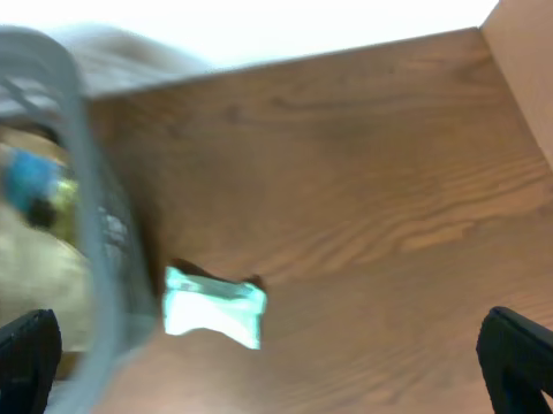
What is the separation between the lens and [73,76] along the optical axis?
28.1 centimetres

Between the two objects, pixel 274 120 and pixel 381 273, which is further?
pixel 274 120

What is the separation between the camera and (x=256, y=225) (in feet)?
1.741

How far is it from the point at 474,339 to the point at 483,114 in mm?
350

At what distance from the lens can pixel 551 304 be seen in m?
0.508

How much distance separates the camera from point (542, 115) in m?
0.565

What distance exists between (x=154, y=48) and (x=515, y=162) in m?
0.568

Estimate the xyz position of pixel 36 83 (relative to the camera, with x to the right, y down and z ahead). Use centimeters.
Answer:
(-20.6, -10.6, 31.6)

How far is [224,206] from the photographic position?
1.767ft

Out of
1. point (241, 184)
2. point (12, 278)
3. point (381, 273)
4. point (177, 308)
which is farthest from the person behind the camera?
point (241, 184)

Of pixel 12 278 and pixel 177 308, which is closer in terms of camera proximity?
pixel 12 278

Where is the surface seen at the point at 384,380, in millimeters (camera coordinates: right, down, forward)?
(136, 219, 472)

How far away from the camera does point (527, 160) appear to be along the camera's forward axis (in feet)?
1.886

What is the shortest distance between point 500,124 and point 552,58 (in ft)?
0.362

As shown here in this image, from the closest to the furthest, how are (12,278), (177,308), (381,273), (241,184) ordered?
(12,278) < (177,308) < (381,273) < (241,184)

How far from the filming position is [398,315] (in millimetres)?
498

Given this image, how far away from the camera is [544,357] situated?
0.235ft

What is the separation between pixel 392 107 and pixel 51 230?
504 mm

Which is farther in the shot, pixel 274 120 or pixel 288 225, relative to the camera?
pixel 274 120

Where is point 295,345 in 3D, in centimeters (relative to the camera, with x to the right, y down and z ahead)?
(2.4, 17.9, 48.2)

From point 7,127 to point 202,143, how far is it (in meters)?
0.266

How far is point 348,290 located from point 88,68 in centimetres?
48.9

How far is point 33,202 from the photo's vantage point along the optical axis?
0.345m
